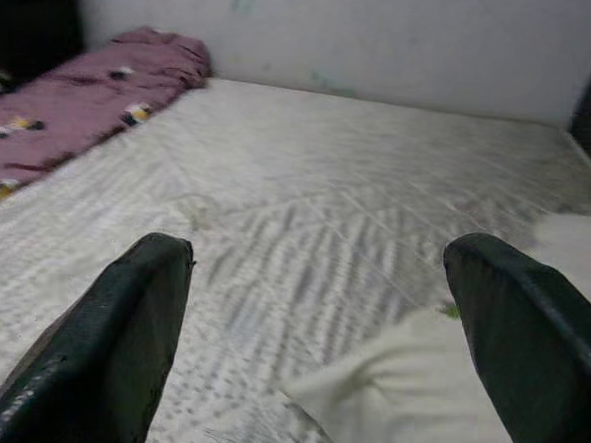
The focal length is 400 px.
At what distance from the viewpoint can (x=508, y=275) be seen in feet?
0.252

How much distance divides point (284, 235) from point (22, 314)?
42.3 centimetres

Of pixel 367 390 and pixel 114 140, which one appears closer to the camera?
pixel 367 390

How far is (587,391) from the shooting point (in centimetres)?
5.9

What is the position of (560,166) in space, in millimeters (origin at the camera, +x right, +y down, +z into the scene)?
(688, -142, 1053)

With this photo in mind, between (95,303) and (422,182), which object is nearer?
(95,303)

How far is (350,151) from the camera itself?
1.061m

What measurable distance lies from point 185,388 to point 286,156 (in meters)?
0.651

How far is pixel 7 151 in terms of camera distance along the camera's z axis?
0.919 m

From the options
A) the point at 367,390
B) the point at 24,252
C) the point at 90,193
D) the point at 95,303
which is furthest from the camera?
the point at 90,193

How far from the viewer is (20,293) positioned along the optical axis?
593 mm

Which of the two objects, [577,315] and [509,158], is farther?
[509,158]

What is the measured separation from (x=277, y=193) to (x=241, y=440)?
52.0 centimetres

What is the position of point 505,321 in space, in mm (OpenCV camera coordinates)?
(41, 19, 78)

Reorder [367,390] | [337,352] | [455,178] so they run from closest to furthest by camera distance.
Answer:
[367,390] → [337,352] → [455,178]

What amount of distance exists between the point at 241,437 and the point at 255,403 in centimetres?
4.3

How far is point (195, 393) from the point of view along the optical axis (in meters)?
0.480

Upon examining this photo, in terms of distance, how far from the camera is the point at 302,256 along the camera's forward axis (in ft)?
2.298

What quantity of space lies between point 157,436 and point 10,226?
51.8cm

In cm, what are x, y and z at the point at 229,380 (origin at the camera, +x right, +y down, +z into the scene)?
(-8.2, 19.8, 49.8)

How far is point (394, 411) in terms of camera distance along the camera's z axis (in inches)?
14.95

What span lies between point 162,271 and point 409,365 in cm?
36.4

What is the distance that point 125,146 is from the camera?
100.7 centimetres
